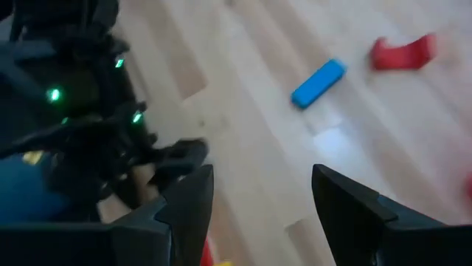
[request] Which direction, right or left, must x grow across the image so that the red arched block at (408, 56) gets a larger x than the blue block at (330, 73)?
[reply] right
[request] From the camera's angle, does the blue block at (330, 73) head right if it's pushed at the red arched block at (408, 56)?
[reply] yes
